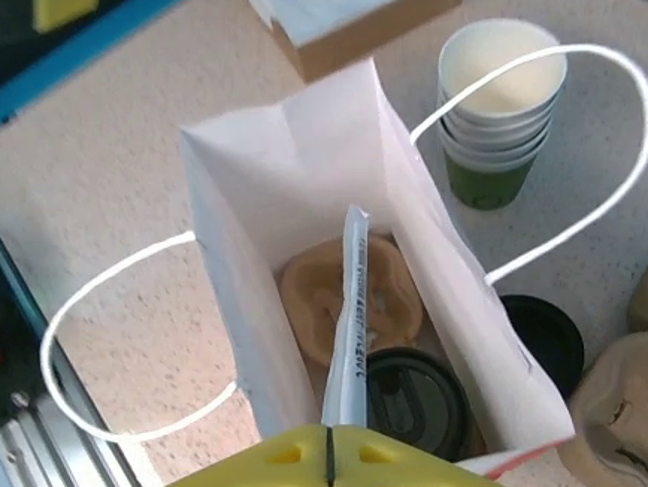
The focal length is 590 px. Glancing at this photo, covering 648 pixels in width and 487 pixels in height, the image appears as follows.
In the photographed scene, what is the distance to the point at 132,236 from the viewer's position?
0.606 m

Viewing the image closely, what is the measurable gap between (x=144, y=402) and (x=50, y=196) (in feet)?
0.887

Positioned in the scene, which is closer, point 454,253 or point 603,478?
point 454,253

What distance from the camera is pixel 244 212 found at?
1.332 ft

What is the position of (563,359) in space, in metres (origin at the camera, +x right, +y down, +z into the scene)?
(0.180, 0.087, 0.439)

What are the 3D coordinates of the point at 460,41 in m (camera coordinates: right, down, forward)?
(0.101, -0.150, 0.429)

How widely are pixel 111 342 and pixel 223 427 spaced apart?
14.3cm

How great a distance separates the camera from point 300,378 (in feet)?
1.406

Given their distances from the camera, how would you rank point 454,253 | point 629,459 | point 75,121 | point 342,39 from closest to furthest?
point 454,253 < point 629,459 < point 342,39 < point 75,121

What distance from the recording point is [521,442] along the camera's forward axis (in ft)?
0.989

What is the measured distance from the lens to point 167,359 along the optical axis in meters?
0.541

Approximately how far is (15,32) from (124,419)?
0.385m

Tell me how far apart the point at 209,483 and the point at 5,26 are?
0.728 ft

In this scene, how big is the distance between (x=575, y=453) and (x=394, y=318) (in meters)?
0.168

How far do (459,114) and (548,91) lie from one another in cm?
6.3

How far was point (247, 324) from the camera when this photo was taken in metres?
0.301

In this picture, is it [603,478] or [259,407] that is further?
[603,478]

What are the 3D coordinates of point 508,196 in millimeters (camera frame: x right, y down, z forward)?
(164, -42, 518)

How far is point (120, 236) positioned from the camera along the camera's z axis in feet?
1.997

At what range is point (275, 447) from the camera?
8.1cm

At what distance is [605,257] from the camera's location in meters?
0.515

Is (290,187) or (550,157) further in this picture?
(550,157)

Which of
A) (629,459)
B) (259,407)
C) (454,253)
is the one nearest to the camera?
(259,407)
